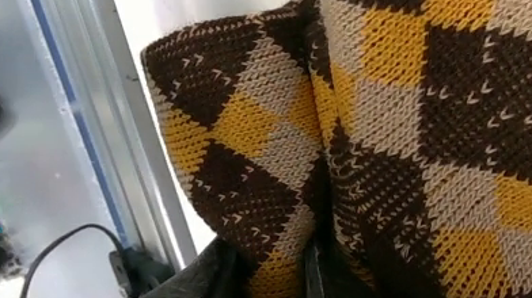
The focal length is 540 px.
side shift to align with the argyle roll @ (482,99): right by 3.7 centimeters
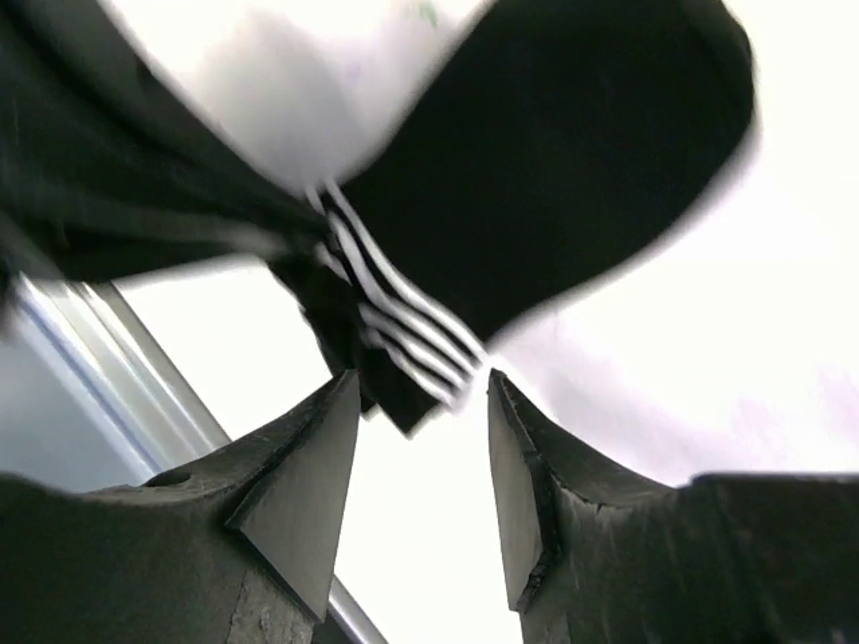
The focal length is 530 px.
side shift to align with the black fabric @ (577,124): right by 4.4 centimeters
